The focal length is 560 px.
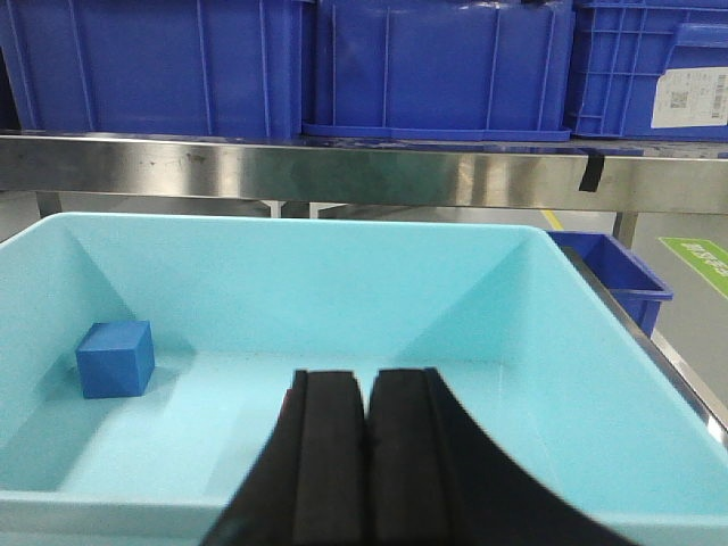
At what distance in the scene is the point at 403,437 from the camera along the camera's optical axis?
0.086 m

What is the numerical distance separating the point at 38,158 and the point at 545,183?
53.0 centimetres

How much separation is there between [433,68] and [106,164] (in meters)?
0.414

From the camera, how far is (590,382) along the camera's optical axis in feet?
0.883

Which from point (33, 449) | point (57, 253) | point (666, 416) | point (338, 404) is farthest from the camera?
point (57, 253)

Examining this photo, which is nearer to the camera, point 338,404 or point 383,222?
point 338,404

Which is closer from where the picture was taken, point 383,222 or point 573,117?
point 383,222

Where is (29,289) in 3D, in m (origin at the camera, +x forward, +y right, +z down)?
(0.332, -0.197, 0.021)

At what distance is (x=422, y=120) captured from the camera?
29.67 inches

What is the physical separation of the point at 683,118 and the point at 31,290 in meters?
0.793

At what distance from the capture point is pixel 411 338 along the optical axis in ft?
1.288

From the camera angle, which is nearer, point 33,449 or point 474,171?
point 33,449

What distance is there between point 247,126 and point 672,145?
0.533 meters

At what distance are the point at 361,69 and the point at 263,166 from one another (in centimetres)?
23.0

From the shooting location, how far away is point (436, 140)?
2.404 feet

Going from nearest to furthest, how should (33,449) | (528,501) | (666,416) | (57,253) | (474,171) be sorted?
(528,501)
(666,416)
(33,449)
(57,253)
(474,171)

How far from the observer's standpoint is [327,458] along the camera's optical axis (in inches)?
3.24

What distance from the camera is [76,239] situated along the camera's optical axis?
1.229 ft

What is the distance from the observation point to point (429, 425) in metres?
0.089

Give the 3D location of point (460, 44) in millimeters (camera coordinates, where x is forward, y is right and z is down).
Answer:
(723, 122, -267)

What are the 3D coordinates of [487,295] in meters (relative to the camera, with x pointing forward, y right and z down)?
(0.379, 0.083, 0.028)

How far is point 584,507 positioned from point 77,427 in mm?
277

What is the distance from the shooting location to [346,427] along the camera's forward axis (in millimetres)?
90
